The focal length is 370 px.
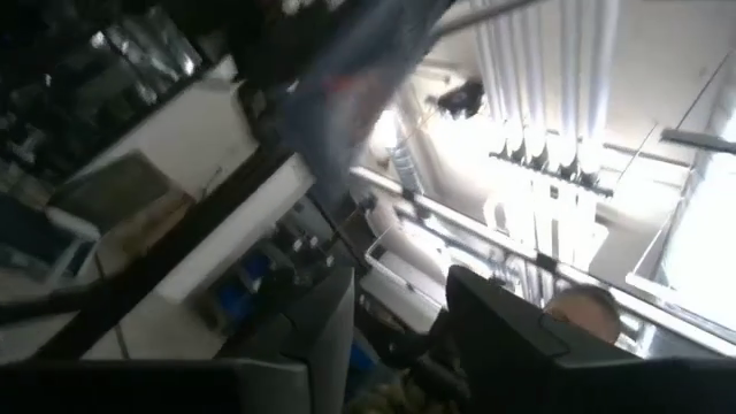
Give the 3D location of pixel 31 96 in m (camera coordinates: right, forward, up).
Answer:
(-1.696, 1.849, 0.575)

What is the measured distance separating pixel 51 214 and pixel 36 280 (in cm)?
31.3

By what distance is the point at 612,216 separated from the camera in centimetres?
272.7

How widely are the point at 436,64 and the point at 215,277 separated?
11.775 ft

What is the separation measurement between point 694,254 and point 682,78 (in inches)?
37.38

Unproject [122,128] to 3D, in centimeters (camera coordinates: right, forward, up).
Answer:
(-244.1, 363.7, 81.3)

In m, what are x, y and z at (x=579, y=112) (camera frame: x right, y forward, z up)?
(1.156, 2.051, 0.547)

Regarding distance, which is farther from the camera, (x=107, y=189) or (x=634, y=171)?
(x=634, y=171)

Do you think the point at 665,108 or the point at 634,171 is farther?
the point at 634,171

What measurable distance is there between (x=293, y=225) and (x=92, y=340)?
4.81 m

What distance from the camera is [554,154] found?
7.785ft

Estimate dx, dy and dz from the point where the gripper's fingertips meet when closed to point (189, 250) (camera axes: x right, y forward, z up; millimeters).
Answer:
(-262, 407, -36)

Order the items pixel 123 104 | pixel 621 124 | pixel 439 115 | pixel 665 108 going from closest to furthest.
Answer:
pixel 665 108 → pixel 621 124 → pixel 439 115 → pixel 123 104

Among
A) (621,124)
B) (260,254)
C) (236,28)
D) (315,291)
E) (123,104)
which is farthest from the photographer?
(260,254)

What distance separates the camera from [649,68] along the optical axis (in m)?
1.88

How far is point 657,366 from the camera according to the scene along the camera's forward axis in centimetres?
3.9

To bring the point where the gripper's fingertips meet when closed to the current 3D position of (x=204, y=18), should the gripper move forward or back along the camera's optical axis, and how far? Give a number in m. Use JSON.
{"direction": "forward", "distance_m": 0.054}

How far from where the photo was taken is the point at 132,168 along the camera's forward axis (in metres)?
2.33

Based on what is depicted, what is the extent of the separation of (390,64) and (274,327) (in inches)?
3.71

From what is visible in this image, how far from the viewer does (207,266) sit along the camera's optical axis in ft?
14.49

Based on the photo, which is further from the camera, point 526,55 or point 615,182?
point 615,182

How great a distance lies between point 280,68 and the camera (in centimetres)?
16.7

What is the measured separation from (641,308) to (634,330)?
0.48 m

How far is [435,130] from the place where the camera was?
11.490ft

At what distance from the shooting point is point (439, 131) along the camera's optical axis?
11.360ft

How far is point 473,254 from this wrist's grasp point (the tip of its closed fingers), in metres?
4.41

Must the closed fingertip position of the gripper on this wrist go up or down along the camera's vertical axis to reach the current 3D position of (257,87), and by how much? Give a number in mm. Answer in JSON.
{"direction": "up", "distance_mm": 78}
